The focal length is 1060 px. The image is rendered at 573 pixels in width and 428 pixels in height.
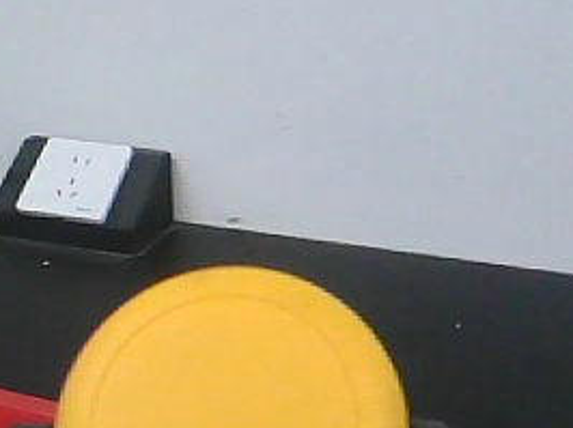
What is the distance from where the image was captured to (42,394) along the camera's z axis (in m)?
0.694

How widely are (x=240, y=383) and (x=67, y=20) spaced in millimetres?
880

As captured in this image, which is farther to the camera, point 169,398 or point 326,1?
point 326,1

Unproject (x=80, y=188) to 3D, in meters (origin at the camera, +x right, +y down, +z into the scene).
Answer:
(-0.182, -0.023, 0.934)

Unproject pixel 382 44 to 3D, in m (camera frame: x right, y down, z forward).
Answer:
(0.077, -0.138, 0.874)

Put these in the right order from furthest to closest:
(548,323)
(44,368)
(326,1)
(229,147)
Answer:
(229,147), (326,1), (548,323), (44,368)

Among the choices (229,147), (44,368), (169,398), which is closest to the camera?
(169,398)

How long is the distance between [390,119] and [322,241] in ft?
0.424

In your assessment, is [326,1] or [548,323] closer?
[548,323]

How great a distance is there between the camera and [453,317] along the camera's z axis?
0.816 metres

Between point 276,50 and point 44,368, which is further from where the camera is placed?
point 276,50

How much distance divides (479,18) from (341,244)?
0.228m

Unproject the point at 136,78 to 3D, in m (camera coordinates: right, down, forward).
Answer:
(-0.134, -0.122, 0.949)

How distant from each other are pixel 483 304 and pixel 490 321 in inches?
1.13

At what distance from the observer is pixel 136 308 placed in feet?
0.389

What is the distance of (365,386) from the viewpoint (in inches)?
4.50

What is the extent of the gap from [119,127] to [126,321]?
87.1 cm

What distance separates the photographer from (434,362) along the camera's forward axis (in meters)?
0.749

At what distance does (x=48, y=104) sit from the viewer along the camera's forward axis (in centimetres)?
98.7

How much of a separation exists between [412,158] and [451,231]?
0.072 m

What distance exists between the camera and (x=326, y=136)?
917 mm

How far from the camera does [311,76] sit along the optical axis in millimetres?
901

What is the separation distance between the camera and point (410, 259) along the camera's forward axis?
91.7cm
